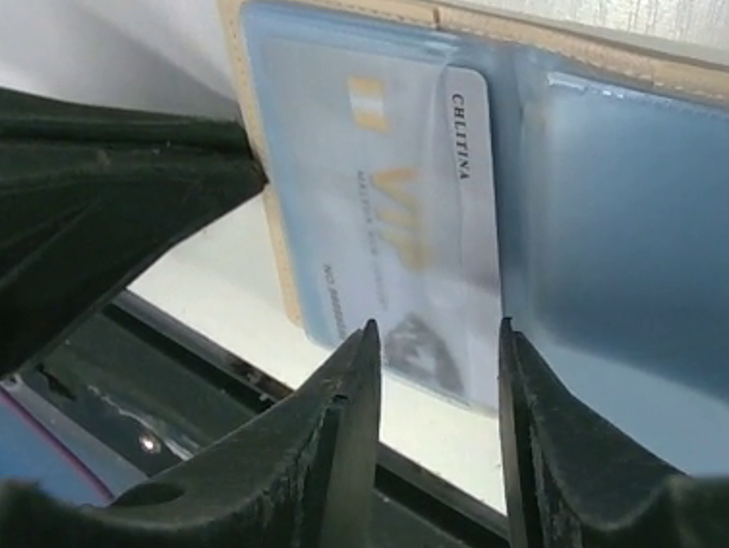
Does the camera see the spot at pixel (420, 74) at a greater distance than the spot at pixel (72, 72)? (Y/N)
N.

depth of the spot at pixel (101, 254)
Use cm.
Around 19 cm.

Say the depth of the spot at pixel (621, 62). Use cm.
Roughly 12 cm.

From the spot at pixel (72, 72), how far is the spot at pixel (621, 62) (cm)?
I'd say 18 cm.

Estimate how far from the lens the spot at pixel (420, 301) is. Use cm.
Close to 18 cm.

